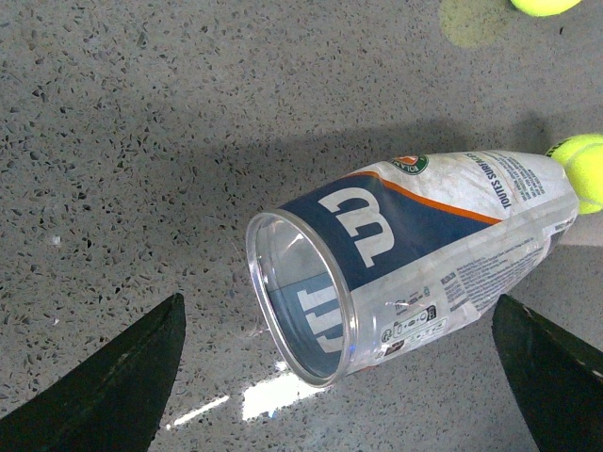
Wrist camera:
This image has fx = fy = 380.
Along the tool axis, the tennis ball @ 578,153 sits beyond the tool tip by 20.8 centimeters.
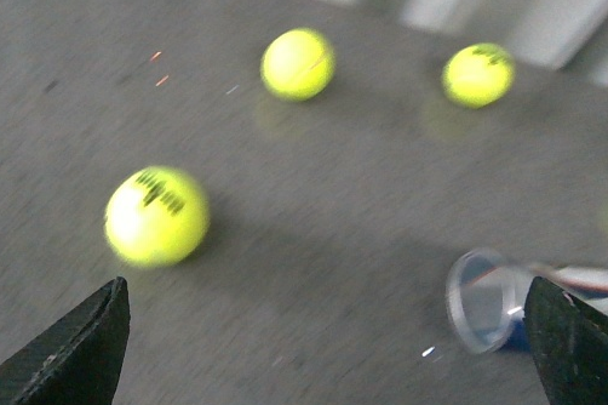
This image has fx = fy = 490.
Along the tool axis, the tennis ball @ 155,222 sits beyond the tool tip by 19.1 centimeters.
